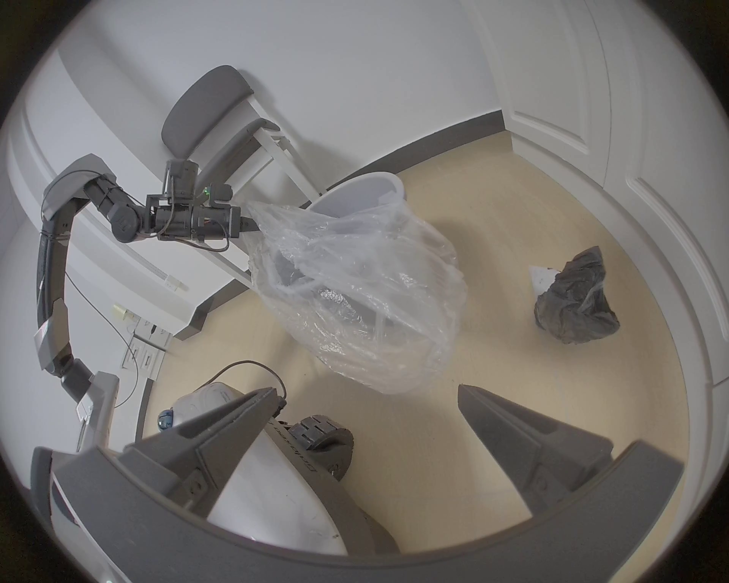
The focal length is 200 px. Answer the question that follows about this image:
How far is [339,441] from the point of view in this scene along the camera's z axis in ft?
0.874

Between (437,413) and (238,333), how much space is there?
0.827 metres

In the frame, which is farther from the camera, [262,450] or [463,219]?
[463,219]

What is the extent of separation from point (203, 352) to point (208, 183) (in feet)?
3.254

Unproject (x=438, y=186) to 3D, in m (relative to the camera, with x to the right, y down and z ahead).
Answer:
(0.243, -0.350, 0.575)

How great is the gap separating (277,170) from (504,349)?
986 mm

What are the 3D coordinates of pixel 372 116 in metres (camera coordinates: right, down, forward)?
(0.027, -0.655, 0.579)

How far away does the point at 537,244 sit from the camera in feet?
1.034

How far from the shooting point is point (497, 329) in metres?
0.289

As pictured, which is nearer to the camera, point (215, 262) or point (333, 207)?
point (333, 207)

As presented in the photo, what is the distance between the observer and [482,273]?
355 mm

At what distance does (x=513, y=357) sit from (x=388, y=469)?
0.272 metres

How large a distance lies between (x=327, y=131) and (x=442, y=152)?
471mm

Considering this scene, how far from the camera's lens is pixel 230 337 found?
0.776 metres

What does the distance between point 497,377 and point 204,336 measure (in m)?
1.414

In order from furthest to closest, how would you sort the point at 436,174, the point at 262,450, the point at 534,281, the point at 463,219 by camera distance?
the point at 436,174 → the point at 463,219 → the point at 534,281 → the point at 262,450

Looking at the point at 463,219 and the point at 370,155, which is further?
the point at 370,155

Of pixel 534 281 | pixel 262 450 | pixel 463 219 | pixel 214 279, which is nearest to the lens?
pixel 262 450

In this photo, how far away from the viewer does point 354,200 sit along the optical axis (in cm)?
33.3

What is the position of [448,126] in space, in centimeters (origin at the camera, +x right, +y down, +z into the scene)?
(32.7, -65.2, 58.9)

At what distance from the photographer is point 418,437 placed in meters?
0.264

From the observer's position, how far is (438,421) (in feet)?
0.863

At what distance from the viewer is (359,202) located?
0.334m
